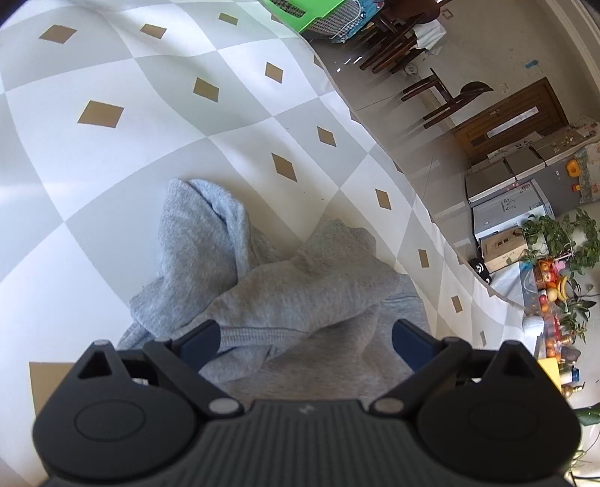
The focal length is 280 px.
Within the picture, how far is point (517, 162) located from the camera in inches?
82.31

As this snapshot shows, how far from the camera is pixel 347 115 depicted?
1.985 ft

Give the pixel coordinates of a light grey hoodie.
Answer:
[293, 292]

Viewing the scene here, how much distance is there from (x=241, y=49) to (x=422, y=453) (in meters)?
0.583

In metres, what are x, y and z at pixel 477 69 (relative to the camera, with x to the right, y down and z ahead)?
(2.470, -2.725, 2.762)

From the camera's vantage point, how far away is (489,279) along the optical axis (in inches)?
66.66

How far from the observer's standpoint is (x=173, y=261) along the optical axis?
0.609 ft

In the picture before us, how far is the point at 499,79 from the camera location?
271.7 centimetres

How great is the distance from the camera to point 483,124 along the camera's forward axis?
3.379 m

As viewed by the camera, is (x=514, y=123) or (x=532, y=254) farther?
(x=514, y=123)

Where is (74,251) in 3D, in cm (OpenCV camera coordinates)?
(-17.4, -0.5, 15.6)

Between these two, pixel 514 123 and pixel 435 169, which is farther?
pixel 514 123

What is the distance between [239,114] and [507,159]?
307.7cm

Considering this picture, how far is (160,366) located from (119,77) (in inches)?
13.13

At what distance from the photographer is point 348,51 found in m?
1.723

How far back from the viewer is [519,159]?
2099mm

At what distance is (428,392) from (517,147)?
366.5cm

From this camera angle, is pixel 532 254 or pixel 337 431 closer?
pixel 337 431
